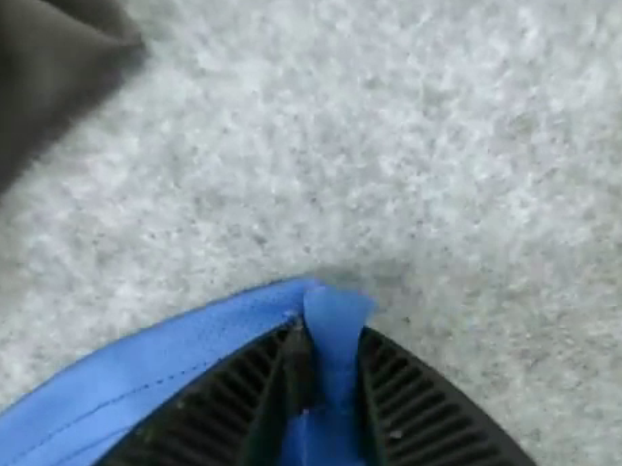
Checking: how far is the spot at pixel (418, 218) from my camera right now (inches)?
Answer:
4.7in.
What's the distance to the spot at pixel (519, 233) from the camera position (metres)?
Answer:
0.121m.
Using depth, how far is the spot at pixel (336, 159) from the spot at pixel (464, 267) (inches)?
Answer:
1.4in.
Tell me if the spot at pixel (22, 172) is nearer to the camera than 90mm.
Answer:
No.
